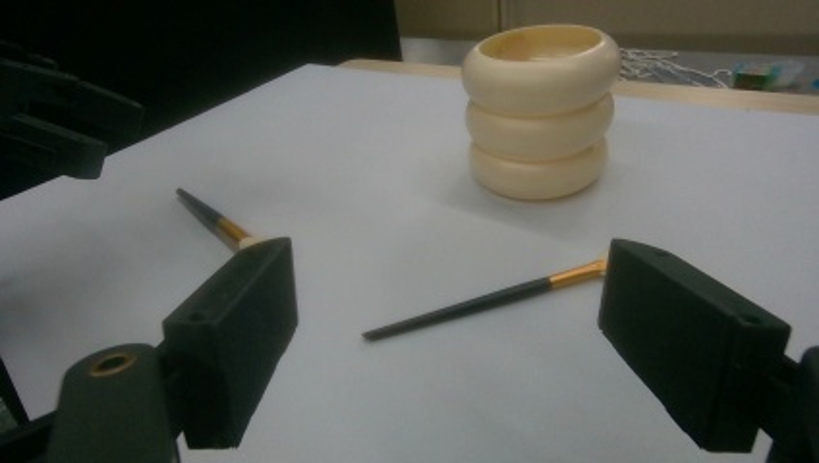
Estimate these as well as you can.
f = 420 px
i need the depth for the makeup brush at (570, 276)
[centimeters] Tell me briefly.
The makeup brush at (570, 276) sits 23.7cm from the camera.
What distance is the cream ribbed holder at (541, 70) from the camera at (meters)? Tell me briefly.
The distance from the camera to the cream ribbed holder at (541, 70) is 0.247m.
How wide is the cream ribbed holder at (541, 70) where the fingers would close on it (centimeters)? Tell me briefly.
The physical width of the cream ribbed holder at (541, 70) comes out to 9.7cm.
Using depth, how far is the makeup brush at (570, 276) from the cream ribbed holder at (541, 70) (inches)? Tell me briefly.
The distance from the makeup brush at (570, 276) to the cream ribbed holder at (541, 70) is 4.8in.
